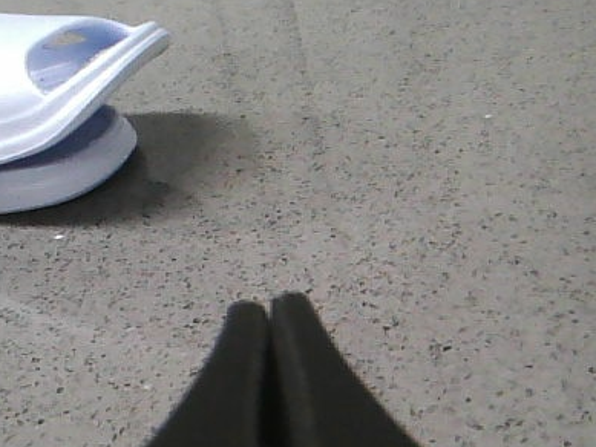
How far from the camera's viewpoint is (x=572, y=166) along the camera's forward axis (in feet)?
1.061

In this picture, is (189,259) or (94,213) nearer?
(189,259)

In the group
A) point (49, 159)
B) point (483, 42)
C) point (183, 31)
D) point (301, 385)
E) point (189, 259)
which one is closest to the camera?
point (301, 385)

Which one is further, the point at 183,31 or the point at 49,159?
the point at 183,31

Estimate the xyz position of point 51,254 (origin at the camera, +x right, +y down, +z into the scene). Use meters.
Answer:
(-0.116, 0.015, 0.352)

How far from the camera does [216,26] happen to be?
522 mm

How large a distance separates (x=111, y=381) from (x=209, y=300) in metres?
0.049

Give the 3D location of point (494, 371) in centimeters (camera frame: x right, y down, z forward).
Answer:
(6.3, 4.7, 25.3)

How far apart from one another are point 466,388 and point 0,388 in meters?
0.174

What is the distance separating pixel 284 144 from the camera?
384mm

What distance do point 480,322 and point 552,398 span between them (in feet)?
0.121

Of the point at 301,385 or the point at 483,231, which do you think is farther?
the point at 483,231

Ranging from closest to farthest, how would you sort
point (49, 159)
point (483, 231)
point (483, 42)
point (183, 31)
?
point (483, 231), point (49, 159), point (483, 42), point (183, 31)

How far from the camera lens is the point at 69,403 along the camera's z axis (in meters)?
0.281

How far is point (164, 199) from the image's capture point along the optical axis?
368mm

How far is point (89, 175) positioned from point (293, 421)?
1.000ft

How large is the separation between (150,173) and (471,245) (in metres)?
0.174

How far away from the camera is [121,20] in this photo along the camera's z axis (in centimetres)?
57.0

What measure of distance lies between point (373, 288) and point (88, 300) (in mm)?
122

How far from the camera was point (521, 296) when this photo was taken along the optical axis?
0.900ft

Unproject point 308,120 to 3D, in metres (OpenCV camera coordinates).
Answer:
(0.006, -0.055, 0.397)

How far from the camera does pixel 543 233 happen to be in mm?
296

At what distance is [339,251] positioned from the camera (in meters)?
0.312
